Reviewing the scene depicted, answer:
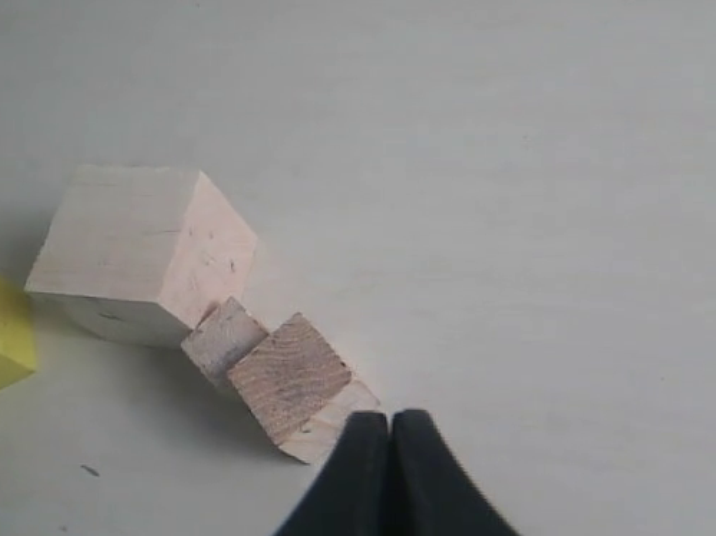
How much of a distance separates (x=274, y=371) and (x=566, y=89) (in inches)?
9.84

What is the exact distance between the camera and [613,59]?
0.436 metres

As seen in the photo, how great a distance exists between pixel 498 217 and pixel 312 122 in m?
0.150

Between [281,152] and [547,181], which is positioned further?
[281,152]

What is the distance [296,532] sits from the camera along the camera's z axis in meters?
0.080

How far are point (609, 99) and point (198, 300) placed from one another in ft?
0.880

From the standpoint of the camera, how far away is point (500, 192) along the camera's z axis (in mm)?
415

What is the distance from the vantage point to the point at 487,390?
1.200ft

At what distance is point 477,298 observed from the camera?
1.278ft

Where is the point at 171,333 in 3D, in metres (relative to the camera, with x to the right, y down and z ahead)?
(-0.103, 0.036, 0.398)

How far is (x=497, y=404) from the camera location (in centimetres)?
36.1

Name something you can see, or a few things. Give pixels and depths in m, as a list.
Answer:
- light-brown cube [290, 376]: 0.344 m
- large cube [141, 252]: 0.366 m

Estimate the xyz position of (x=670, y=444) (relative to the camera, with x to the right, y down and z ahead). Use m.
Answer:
(0.147, 0.083, 0.331)

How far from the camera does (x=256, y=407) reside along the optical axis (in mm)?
341

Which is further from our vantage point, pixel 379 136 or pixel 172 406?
pixel 379 136

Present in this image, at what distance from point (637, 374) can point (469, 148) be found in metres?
0.169

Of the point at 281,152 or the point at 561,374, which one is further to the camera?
the point at 281,152

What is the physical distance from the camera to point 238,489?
380 mm
